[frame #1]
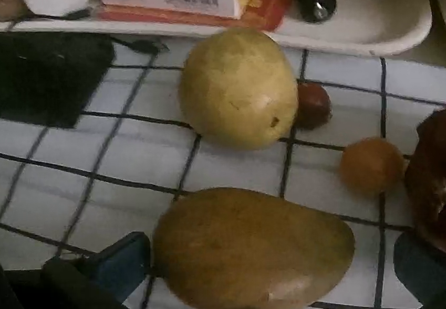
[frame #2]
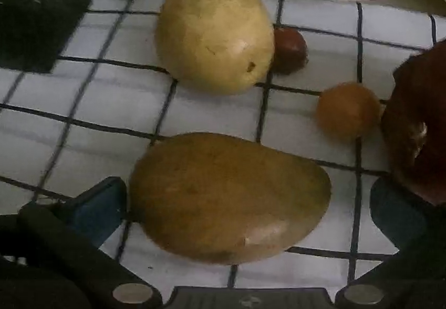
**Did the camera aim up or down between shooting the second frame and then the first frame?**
up

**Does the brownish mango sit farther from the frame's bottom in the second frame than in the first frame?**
yes

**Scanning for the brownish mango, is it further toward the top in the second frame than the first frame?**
yes

